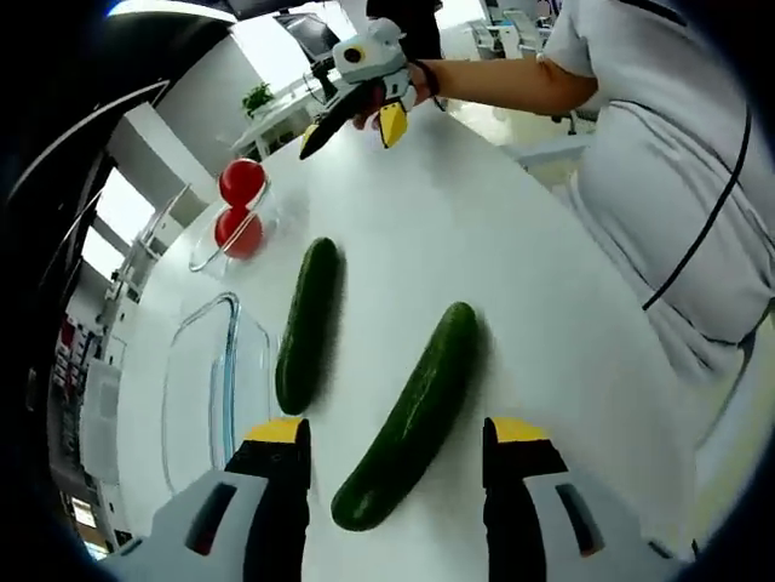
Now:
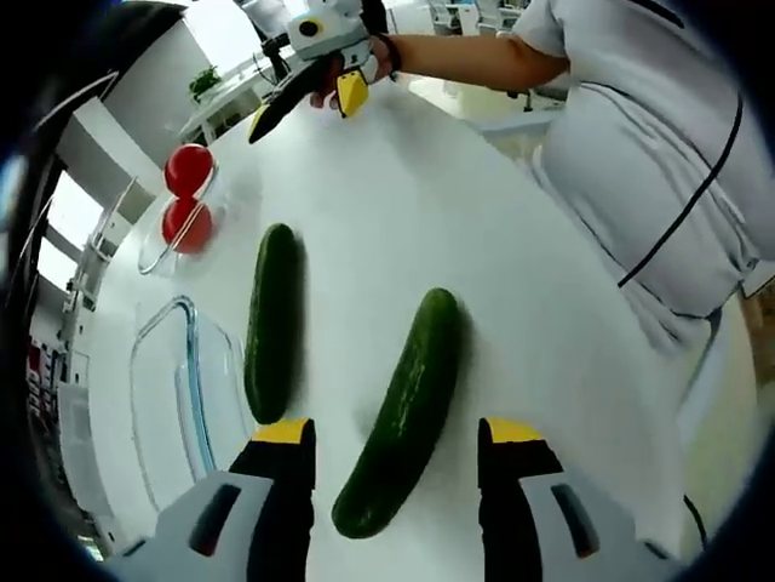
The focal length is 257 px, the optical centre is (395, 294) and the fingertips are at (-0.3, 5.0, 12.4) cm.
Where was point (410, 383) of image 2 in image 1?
[421, 386]
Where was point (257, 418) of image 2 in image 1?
[283, 410]
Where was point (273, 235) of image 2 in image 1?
[316, 248]
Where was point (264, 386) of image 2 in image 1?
[292, 382]
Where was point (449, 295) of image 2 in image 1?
[470, 309]
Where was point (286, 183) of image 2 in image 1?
[332, 200]
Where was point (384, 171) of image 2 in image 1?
[421, 193]
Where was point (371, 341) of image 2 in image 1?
[395, 349]
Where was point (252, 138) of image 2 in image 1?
[302, 156]
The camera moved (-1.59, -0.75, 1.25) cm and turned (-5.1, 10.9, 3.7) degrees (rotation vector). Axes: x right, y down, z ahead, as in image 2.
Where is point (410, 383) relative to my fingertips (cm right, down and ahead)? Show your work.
Same point in image 1: (421, 386)
Lens distortion: small
Corrected for the turn = (421, 386) rotated by (5.1, -10.9, -3.7) degrees = (377, 360)
Shift in x = 377 - 410 = -33 px
Pixels from centre = 377 - 395 = -18 px
Depth = (focal length * move right - pixels from centre * move ahead) / shift = (257 * (-1.59) - (-18) * 1.25) / (-33) = (-408.63 - (-22.5)) / (-33) = -386.13 / (-33) = 11.7 cm
Right of the camera = (x - centre x) * depth / focal length = (410 - 395) * 11.7 / 257 = 0.7 cm
Down from the camera = (y - centre y) * depth / focal length = (383 - 294) * 11.7 / 257 = 4.1 cm
From the fingertips = (right, down, depth) - fingertips = (0.7, 4.1, 11.7) - (-0.3, 5.0, 12.4) = (1.0, -0.9, -0.7) cm
Between the fingers? yes
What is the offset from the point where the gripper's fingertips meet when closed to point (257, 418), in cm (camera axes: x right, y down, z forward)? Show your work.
Same point in image 1: (283, 410)
Lens distortion: too large to triangulate
Estimated depth ≈ 13.5 cm
Right of the camera ≈ -9.0 cm
Down from the camera ≈ 8.1 cm
From the fingertips = (right, down, depth) - fingertips = (-9.0, 8.1, 13.5) - (-0.3, 5.0, 12.4) = (-8.7, 3.1, 1.1) cm
Between the fingers? no
